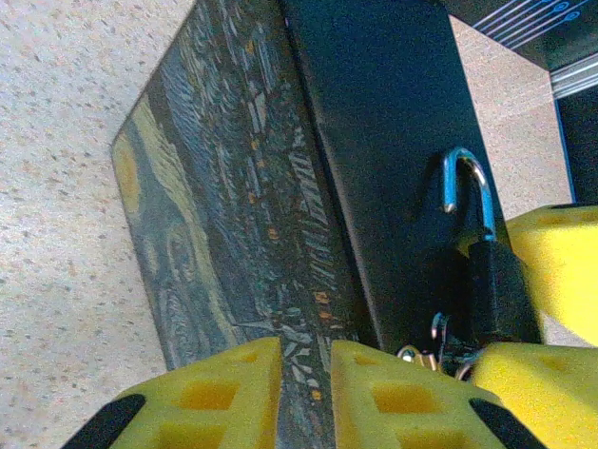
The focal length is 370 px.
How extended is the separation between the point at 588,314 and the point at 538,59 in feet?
2.130

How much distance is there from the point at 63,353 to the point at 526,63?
74.3 cm

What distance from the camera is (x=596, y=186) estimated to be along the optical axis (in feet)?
2.103

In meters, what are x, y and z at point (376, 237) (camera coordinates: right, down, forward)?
(0.020, 0.003, 0.094)

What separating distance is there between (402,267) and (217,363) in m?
0.053

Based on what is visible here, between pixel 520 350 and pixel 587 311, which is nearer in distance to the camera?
pixel 520 350

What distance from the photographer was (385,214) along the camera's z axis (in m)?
0.098

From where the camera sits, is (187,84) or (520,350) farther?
(187,84)

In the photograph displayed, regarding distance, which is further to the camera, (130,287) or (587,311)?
(130,287)

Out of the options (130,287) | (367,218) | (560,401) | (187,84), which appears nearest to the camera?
(560,401)

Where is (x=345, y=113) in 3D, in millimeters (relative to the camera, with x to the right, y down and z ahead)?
(12, -29, 95)

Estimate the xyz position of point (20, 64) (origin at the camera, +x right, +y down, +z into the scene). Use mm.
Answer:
(-156, -90, 206)

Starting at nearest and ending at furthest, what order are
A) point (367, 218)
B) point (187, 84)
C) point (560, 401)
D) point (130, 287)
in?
point (560, 401) < point (367, 218) < point (187, 84) < point (130, 287)

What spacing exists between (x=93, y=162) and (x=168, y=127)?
10.0 cm

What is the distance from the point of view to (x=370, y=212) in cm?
9.4

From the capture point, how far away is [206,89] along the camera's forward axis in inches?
4.76

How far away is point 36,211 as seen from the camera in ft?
0.656

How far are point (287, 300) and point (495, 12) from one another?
571 millimetres

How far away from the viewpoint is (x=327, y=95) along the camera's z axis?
9.2 cm

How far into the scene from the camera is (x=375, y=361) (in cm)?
7.6

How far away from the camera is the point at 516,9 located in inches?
19.56

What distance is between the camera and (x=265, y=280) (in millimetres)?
115

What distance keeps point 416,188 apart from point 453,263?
0.086ft
